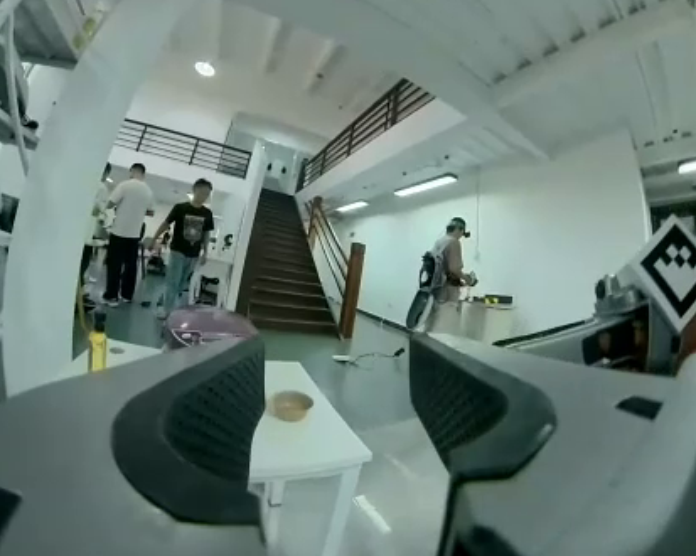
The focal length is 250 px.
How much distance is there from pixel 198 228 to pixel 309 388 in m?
2.248

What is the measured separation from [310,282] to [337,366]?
6.213ft

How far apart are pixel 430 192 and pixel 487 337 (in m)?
2.474

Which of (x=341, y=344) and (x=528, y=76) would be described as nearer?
(x=528, y=76)

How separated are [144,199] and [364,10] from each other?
288.2 cm

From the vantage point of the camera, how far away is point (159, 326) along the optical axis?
2.267 meters

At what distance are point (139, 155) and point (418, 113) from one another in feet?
21.257

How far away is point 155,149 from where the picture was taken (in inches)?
190.59

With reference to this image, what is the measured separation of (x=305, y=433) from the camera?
636mm

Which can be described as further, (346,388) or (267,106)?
(267,106)

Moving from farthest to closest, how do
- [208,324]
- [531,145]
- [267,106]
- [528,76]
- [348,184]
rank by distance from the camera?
[267,106] → [348,184] → [531,145] → [528,76] → [208,324]

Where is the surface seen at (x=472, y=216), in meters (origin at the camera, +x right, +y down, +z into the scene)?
(1.718, -0.782, 3.214)

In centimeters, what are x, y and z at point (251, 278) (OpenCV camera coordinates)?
(-107.7, 3.6, 278.2)

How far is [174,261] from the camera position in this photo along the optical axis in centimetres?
239.4

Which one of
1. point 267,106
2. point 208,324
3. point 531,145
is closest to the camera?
point 208,324

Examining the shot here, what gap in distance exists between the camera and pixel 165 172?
502.2 cm

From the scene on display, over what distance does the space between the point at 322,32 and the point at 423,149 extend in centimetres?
177.9

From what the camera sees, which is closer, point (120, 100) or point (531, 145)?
point (120, 100)

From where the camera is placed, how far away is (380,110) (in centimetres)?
348.6

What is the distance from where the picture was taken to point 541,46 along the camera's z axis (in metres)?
1.046

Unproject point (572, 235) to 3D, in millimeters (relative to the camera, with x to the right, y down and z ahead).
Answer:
(2279, -309, 2096)

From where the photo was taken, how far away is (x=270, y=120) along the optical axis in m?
6.160

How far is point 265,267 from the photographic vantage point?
149.96 inches
